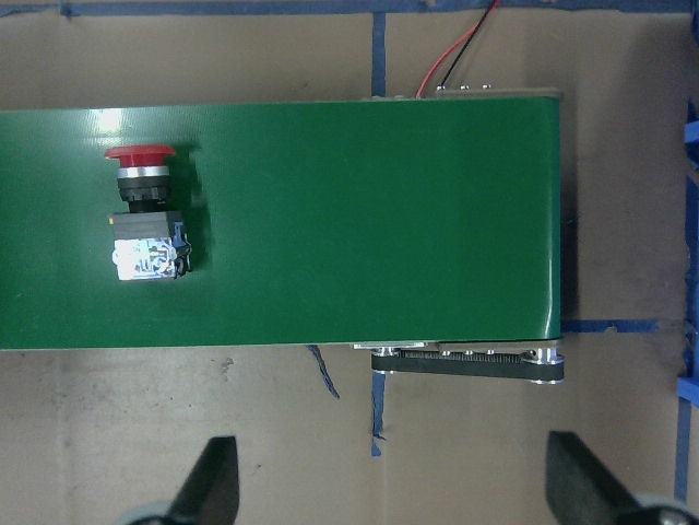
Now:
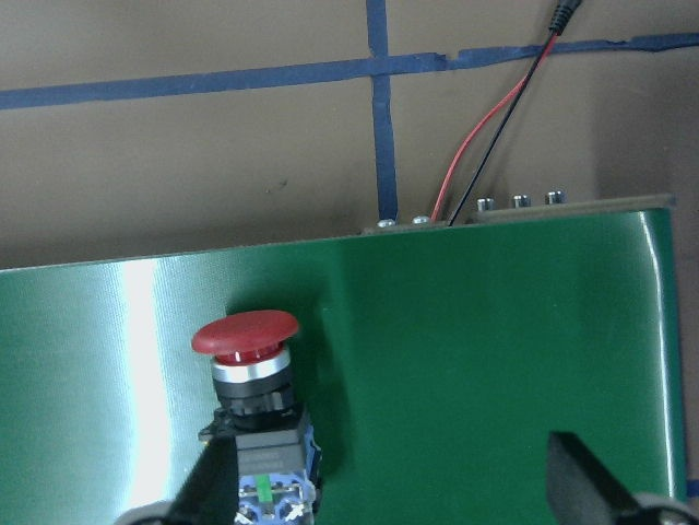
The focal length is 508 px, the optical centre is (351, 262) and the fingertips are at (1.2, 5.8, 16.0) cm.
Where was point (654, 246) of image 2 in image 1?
[546, 125]
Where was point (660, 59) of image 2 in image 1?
[574, 15]
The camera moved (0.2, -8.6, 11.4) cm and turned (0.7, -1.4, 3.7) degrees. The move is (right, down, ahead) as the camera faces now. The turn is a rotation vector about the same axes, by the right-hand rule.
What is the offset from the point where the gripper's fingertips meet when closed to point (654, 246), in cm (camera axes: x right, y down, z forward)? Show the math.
Match in image 1: (546, 125)
Lens distortion: small
With the camera's turn undone = (546, 125) rotated by (-0.7, 1.4, -3.7) degrees = (551, 118)
Shift in y = 118 - 246 = -128 px
Pixels from centre = 118 - 262 = -144 px
Depth = (focal length * move down - pixels from centre * move ahead) / shift = (508 * (-8.6) - (-144) * 11.4) / (-128) = (-4368.8 - (-1641.6)) / (-128) = -2727.2 / (-128) = 21.3 cm
Right of the camera = (x - centre x) * depth / focal length = (654 - 351) * 21.3 / 508 = 12.7 cm
Down from the camera = (y - centre y) * depth / focal length = (246 - 262) * 21.3 / 508 = -0.7 cm
From the fingertips = (right, down, depth) - fingertips = (12.7, -0.7, 21.3) - (1.2, 5.8, 16.0) = (11.5, -6.5, 5.3) cm
Between the fingers? no
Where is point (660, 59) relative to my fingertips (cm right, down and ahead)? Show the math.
Match in image 1: (574, 15)
Lens distortion: small
With the camera's turn undone = (574, 15) rotated by (-0.7, 1.4, -3.7) degrees = (571, 6)
Shift in x = 571 - 660 = -89 px
Pixels from centre = 571 - 351 = 220 px
Depth = (focal length * move right - pixels from centre * move ahead) / shift = (508 * 0.2 - 220 * 11.4) / (-89) = (101.6 - 2508) / (-89) = -2406.4 / (-89) = 27.0 cm
Right of the camera = (x - centre x) * depth / focal length = (660 - 351) * 27.0 / 508 = 16.4 cm
Down from the camera = (y - centre y) * depth / focal length = (59 - 262) * 27.0 / 508 = -10.8 cm
From the fingertips = (right, down, depth) - fingertips = (16.4, -10.8, 27.0) - (1.2, 5.8, 16.0) = (15.2, -16.6, 11.0) cm
Between the fingers? no
